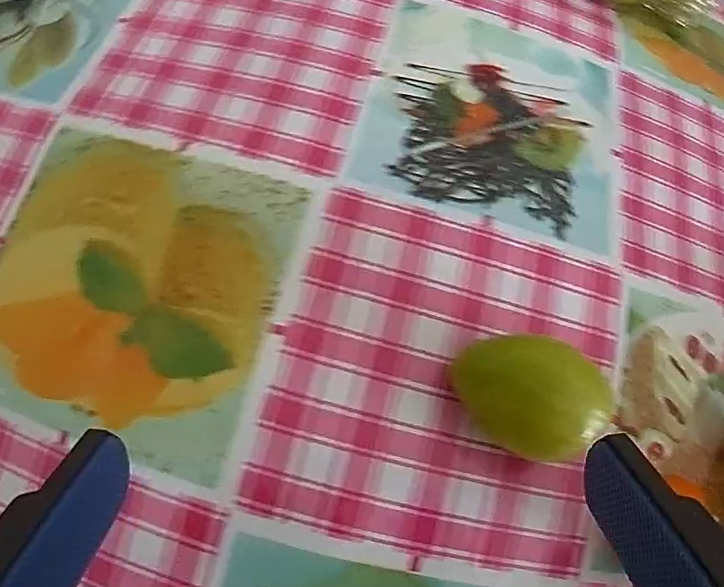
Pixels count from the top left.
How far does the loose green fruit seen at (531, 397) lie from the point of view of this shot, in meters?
0.155 meters
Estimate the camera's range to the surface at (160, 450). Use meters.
0.165 meters
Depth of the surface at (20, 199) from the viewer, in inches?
7.4 inches
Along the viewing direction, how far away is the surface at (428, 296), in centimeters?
19.6 centimeters
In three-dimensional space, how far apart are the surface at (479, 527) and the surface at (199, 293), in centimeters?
12.5 centimeters
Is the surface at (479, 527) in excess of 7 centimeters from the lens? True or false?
true
